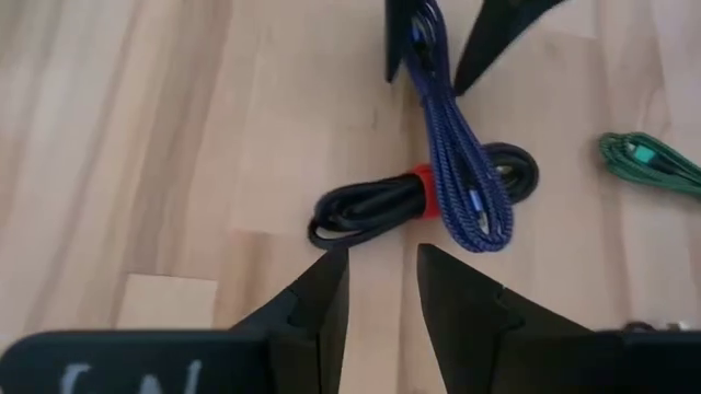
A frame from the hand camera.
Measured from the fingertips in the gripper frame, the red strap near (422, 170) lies 0.023 meters to the right, 0.010 meters up and 0.073 meters forward.
